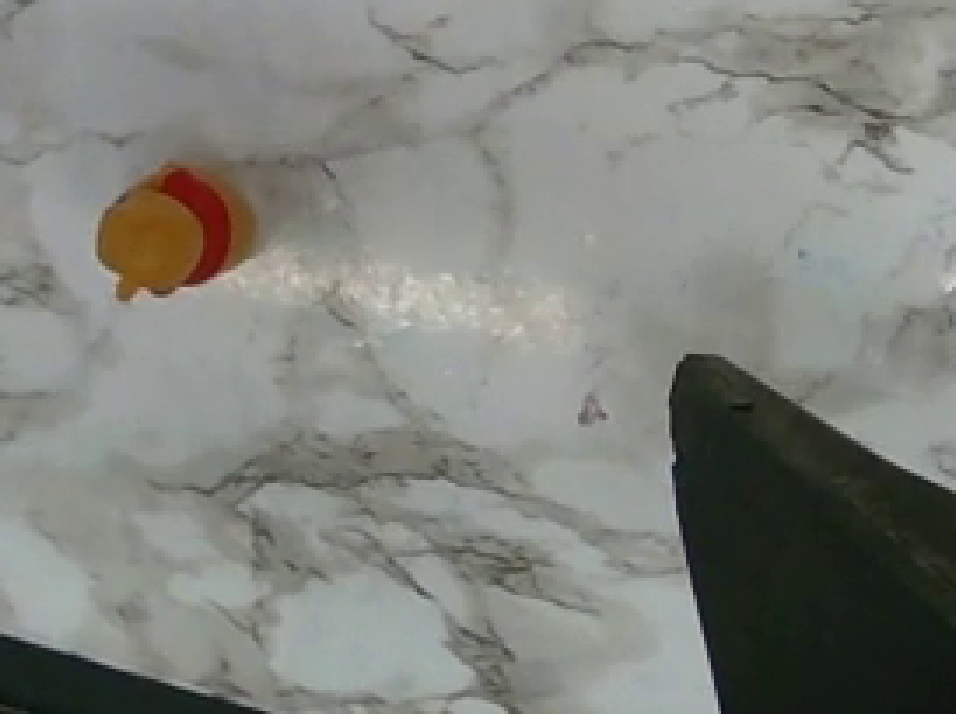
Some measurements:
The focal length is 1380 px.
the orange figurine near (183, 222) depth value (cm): 32.9
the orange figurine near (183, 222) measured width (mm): 28
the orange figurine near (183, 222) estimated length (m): 0.039
